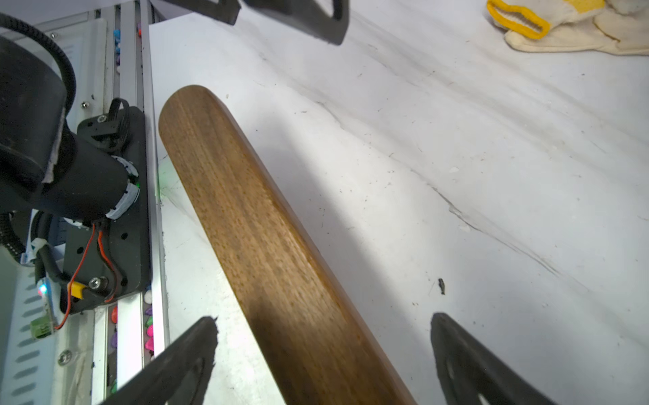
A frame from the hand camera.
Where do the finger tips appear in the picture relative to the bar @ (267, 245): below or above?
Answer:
The finger tips appear below the bar @ (267, 245) in the picture.
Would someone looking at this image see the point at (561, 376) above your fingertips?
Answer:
Nope.
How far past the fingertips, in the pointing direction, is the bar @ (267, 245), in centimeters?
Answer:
That'd be 3.6 cm.
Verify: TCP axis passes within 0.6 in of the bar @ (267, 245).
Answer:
Nope.
